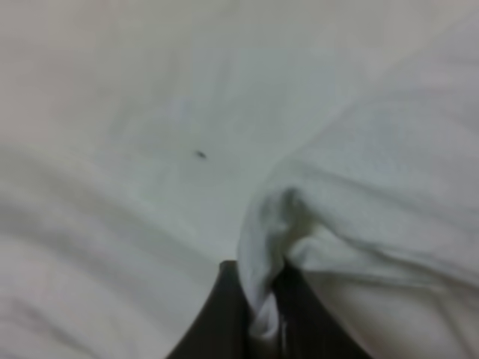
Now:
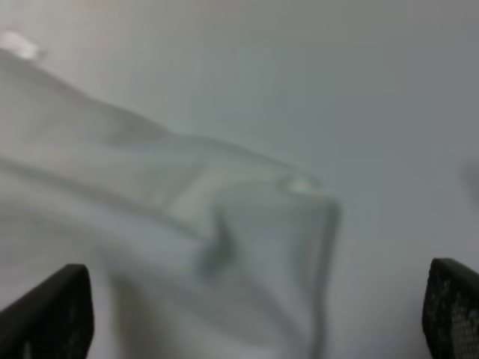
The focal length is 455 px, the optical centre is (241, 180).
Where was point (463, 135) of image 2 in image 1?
out of view
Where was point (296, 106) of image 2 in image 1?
out of view
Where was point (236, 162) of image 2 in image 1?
out of view
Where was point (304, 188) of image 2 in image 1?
out of view
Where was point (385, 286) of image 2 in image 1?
out of view
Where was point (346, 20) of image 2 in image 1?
out of view
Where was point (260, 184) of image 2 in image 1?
out of view
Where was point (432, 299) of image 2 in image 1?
on the gripper
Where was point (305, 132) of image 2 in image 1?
out of view
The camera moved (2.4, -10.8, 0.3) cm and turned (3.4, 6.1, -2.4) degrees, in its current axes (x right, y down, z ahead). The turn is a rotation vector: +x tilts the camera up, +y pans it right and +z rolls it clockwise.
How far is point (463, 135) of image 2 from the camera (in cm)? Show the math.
Match in image 1: out of view, so can't triangulate
Estimated depth ≈ 18.7 cm
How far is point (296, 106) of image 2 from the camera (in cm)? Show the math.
Match in image 1: out of view, so can't triangulate
Estimated depth ≈ 18.7 cm
